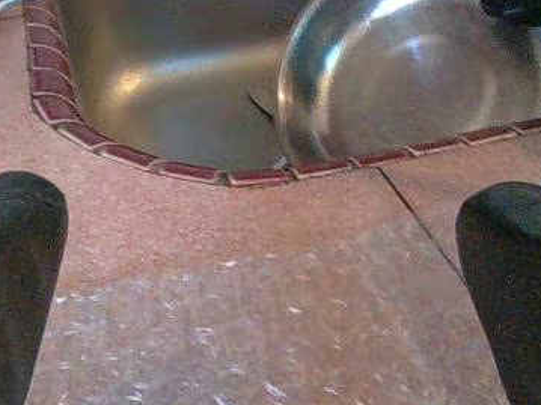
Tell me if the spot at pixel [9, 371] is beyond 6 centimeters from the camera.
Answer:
yes
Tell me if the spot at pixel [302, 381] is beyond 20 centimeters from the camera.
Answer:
no
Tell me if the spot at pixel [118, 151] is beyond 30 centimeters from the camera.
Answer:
no
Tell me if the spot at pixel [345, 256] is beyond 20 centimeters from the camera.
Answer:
no
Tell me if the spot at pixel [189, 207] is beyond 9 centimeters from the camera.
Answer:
yes
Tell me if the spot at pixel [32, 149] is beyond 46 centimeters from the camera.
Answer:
no
